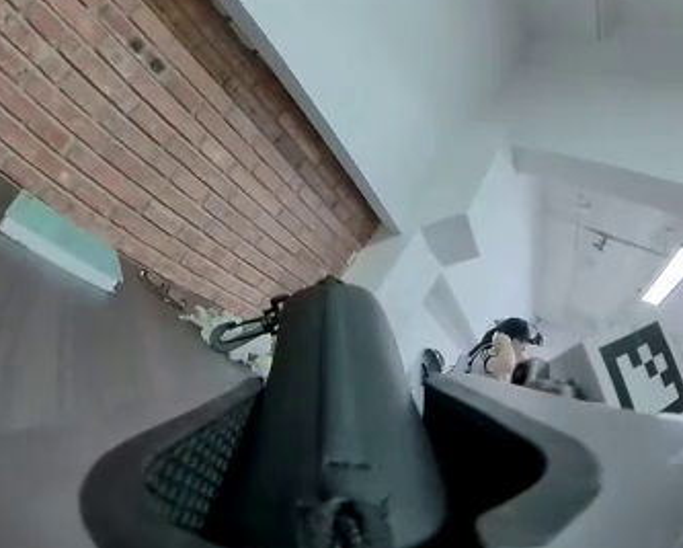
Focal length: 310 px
**Question:** Figure out whether pixel <396, 48> or the case at <325, 397> is nearer the camera.
**Answer:** the case at <325, 397>

**Question:** Figure out whether pixel <538, 175> or pixel <560, 282> is nearer the camera.
**Answer:** pixel <538, 175>

**Question:** Figure out whether pixel <610, 235> or pixel <452, 1> is nearer the camera.
**Answer:** pixel <452, 1>

**Question:** Figure out whether pixel <199, 15> or pixel <415, 255> is nearer the camera.
**Answer:** pixel <199, 15>

**Question:** Distance of pixel <610, 235> relative to the case at <325, 397> in m? No need to be exact.
**Answer:** 4.00 m

**Question:** Measure the straight-line distance from pixel <199, 15> to pixel <560, 282>. I need it in m. No need to be exact.
**Answer:** 5.40 m

